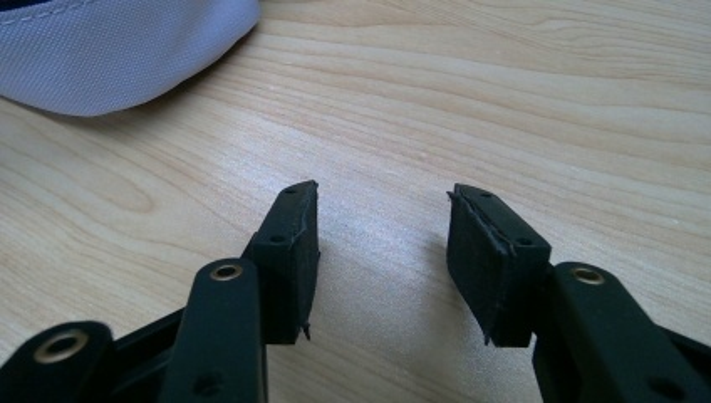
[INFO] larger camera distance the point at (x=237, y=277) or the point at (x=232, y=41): the point at (x=232, y=41)
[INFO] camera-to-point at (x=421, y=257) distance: 4.3 inches
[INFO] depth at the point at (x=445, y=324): 3.9 inches
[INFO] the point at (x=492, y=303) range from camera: 2.9 inches
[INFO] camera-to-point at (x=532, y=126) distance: 5.3 inches
